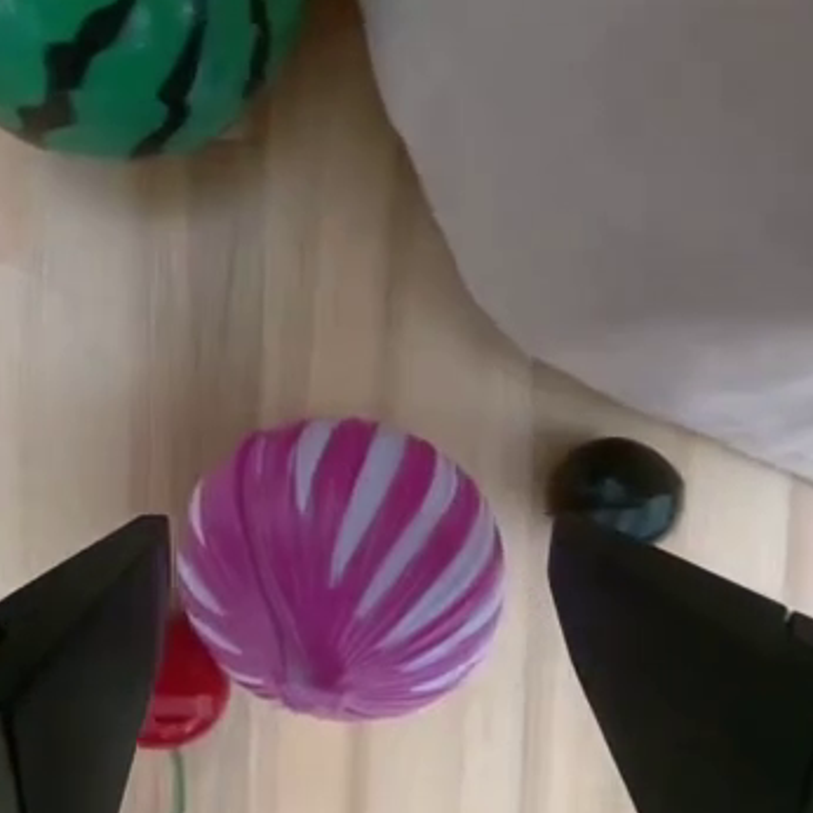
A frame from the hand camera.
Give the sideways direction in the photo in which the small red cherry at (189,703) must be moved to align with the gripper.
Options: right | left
right
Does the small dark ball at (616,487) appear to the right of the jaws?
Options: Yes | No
Yes
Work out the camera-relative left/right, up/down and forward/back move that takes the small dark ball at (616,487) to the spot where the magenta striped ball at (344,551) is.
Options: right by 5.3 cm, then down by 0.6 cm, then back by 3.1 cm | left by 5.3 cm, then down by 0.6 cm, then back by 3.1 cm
left by 5.3 cm, then down by 0.6 cm, then back by 3.1 cm
